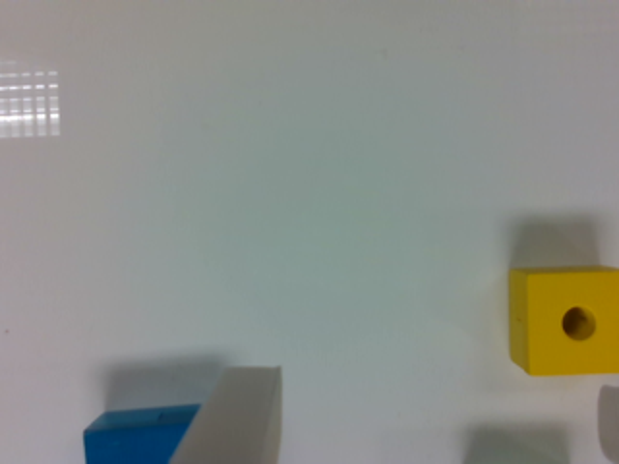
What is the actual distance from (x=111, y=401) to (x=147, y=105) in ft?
0.523

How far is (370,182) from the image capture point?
12.51 inches

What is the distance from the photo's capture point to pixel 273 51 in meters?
0.316

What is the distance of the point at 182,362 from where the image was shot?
1.050ft

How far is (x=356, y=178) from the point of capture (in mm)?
318

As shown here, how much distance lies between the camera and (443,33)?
1.038 ft

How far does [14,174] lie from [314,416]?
20.5 centimetres

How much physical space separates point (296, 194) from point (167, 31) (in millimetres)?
110

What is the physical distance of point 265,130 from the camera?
317 millimetres

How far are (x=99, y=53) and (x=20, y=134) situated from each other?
60 mm

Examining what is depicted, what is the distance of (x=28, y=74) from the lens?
31.5cm

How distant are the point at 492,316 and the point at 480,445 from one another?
0.230ft

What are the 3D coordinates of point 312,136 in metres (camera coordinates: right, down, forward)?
(0.001, -0.051, 0.317)

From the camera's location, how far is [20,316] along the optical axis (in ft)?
1.048

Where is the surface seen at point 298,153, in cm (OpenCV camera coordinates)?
(-0.6, -4.1, 31.7)

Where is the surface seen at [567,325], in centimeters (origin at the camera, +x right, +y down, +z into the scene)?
(13.1, 4.8, 30.4)

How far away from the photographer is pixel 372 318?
12.58 inches

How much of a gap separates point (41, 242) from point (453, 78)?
236 millimetres
